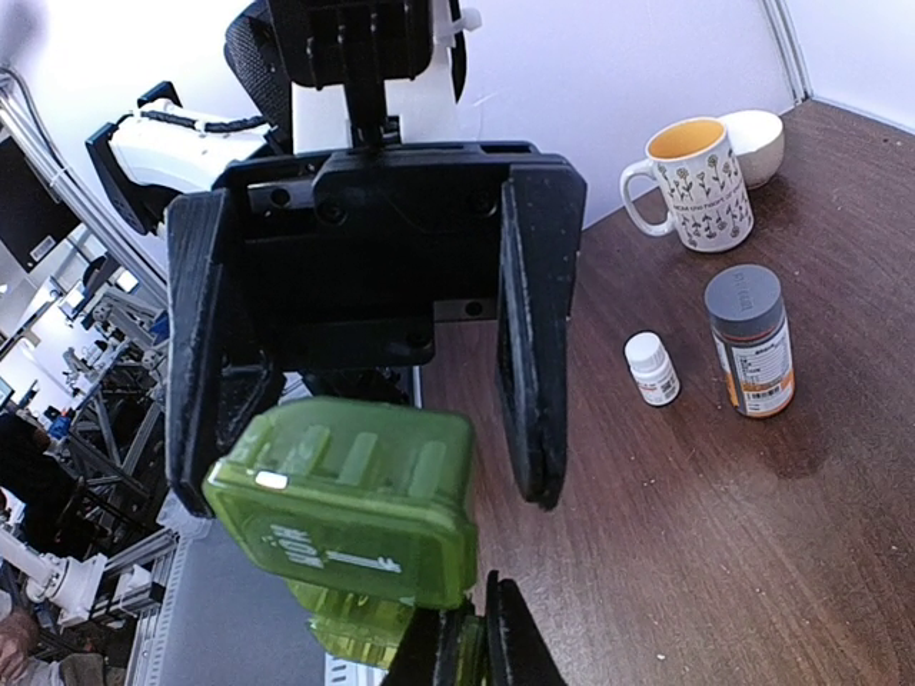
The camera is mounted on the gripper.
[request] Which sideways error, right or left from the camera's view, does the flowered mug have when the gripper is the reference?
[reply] right
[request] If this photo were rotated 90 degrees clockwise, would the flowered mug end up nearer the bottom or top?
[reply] bottom
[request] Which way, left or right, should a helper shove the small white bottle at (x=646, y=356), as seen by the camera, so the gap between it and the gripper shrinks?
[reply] left
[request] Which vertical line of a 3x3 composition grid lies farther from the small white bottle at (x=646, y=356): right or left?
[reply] left
